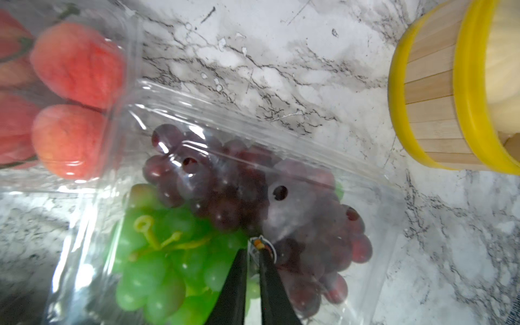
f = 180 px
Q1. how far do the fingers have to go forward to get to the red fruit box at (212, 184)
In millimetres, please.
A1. That'd be 16 mm.

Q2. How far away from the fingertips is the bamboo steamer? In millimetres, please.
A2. It measures 197 mm.

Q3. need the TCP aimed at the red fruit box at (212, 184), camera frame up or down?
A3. Head up to aim at the red fruit box at (212, 184).

